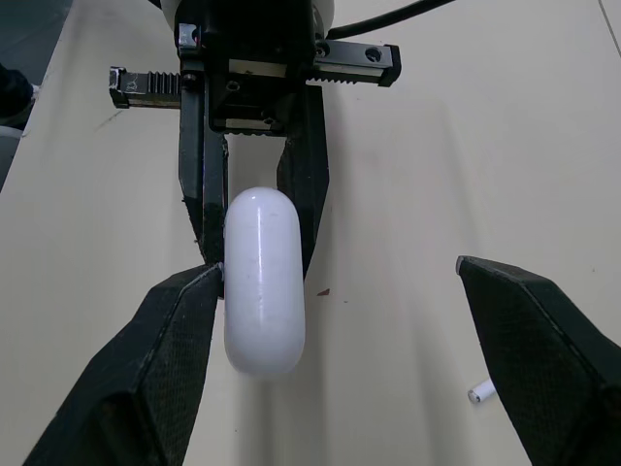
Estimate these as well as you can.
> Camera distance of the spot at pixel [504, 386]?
8.2 centimetres
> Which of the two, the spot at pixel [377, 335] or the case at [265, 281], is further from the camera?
the spot at pixel [377, 335]
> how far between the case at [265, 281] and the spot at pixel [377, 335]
10.9 centimetres
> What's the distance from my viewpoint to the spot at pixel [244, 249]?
9.7 centimetres
